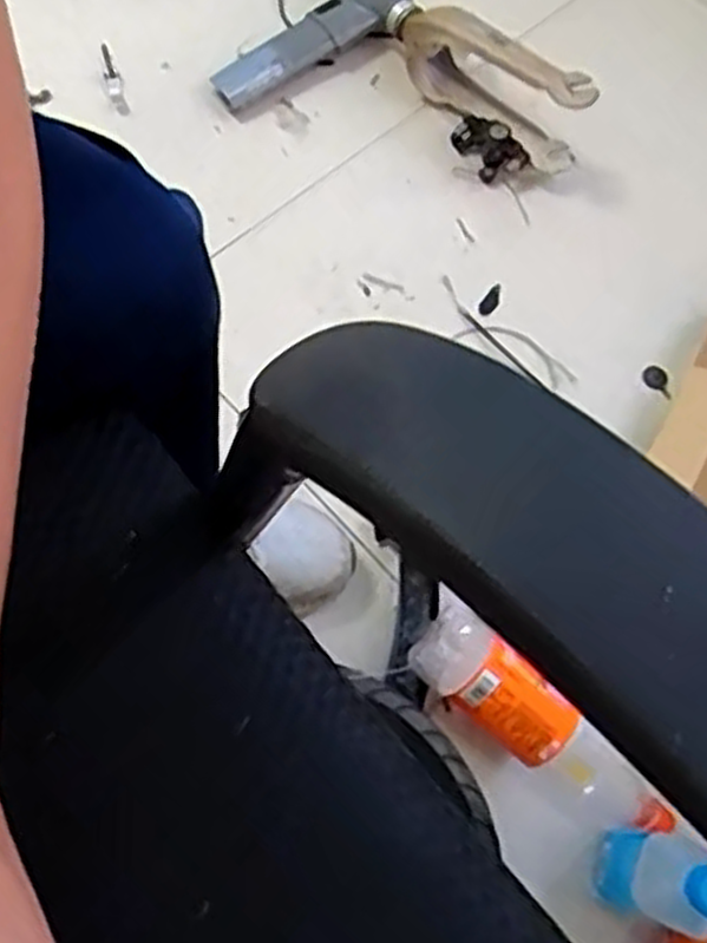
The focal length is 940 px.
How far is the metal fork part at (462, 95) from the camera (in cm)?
102.1
